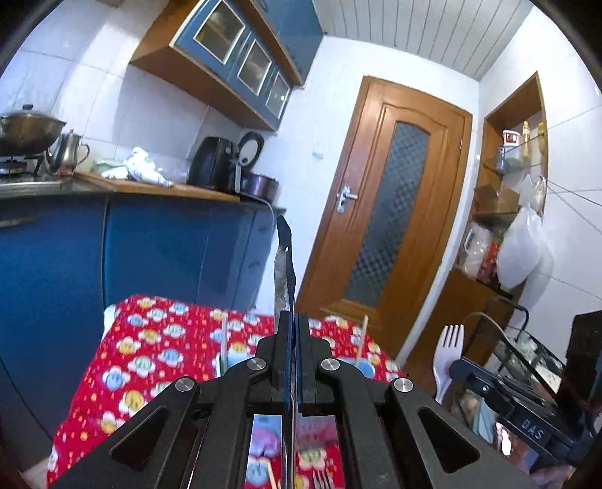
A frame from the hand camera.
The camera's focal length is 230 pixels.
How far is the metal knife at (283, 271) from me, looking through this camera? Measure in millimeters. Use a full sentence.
In this image, the depth of the metal knife at (283, 271) is roughly 140 millimetres.
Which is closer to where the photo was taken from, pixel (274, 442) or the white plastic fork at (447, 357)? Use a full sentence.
Between pixel (274, 442) and the white plastic fork at (447, 357), the lens is nearest to the white plastic fork at (447, 357).
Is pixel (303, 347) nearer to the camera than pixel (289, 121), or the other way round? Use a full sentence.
The nearer to the camera, of pixel (289, 121) and pixel (303, 347), is pixel (303, 347).
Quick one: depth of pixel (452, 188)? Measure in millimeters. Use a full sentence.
Seen from the camera, pixel (452, 188) lies at a depth of 1251 millimetres.
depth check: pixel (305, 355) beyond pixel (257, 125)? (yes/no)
no
